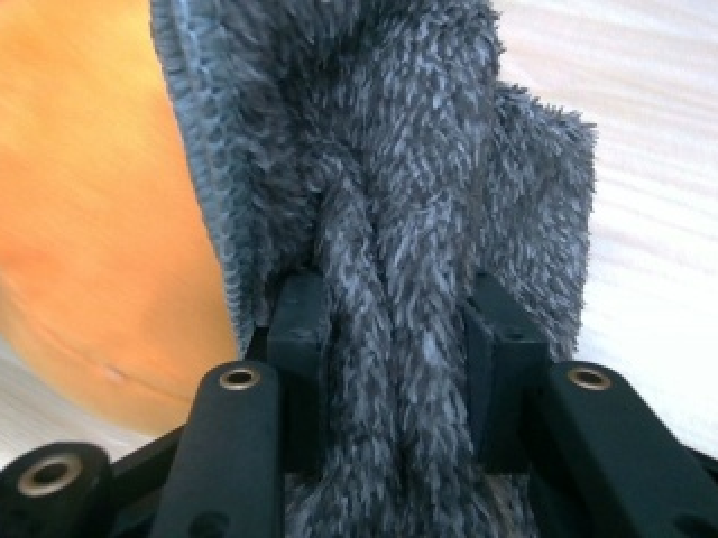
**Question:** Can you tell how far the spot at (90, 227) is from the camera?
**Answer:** 97 mm

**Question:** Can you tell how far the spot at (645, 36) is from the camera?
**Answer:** 253 mm

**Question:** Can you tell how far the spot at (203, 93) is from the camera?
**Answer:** 74 mm

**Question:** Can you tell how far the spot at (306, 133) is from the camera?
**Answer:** 93 mm

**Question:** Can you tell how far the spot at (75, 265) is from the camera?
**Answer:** 96 mm

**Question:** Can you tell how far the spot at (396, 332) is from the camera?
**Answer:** 86 mm

